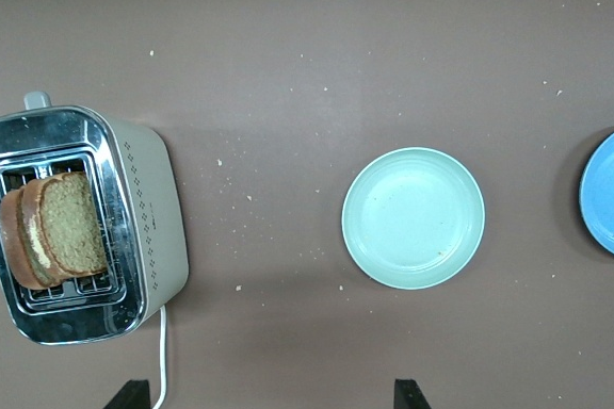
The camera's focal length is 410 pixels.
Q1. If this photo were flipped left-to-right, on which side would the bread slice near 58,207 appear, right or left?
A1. right

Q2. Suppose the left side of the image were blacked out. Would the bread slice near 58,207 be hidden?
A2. yes

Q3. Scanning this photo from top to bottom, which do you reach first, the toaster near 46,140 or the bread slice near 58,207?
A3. the toaster

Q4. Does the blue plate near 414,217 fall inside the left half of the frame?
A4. no

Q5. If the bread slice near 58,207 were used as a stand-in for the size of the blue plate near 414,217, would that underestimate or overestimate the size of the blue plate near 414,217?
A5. underestimate

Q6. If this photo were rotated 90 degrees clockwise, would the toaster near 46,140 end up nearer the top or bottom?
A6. top

